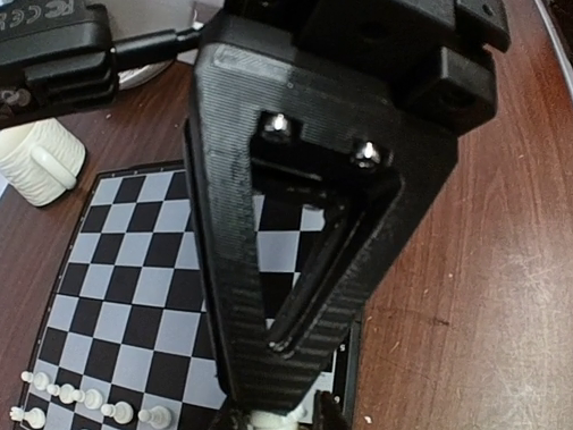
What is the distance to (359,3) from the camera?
6.2cm

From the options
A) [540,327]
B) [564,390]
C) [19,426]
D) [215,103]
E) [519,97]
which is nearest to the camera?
[215,103]

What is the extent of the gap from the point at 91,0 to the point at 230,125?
0.059 metres

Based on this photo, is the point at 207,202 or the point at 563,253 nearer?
the point at 207,202

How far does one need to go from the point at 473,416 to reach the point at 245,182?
0.667 feet

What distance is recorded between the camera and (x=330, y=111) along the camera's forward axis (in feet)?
0.263

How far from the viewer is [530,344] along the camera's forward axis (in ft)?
0.642

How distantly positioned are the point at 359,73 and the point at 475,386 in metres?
0.201

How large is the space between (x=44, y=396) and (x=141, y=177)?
220 mm

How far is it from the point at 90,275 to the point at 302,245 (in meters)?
0.190

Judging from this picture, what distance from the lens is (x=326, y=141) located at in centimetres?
8.0

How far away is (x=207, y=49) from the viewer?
0.074m

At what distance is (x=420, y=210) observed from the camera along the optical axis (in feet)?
0.291

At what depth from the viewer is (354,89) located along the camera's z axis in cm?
8.2

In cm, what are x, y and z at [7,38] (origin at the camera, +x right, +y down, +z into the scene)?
(-6.8, -4.3, 6.9)

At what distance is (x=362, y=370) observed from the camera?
22.1cm

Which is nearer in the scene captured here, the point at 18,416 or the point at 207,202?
the point at 207,202

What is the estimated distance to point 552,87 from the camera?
0.949 feet

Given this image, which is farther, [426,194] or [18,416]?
[18,416]

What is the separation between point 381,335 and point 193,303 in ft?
0.428

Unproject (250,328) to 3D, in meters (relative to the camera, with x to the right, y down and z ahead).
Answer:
(-0.008, 0.025, 0.083)

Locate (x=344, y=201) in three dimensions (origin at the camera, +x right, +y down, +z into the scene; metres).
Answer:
(0.016, -0.004, 0.105)

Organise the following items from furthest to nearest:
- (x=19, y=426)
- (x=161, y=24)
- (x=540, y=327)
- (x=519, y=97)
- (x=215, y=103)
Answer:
(x=519, y=97) > (x=19, y=426) > (x=540, y=327) > (x=161, y=24) > (x=215, y=103)
